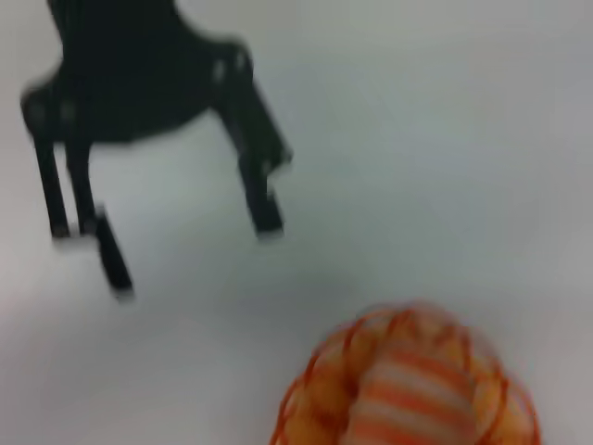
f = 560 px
point 68,333 camera range ... 34.3cm
farther object (point 405,340 | point 46,246) ... point 46,246
point 79,349 vs point 229,186 farther ... point 229,186
point 102,347 range from camera ... 33.9cm
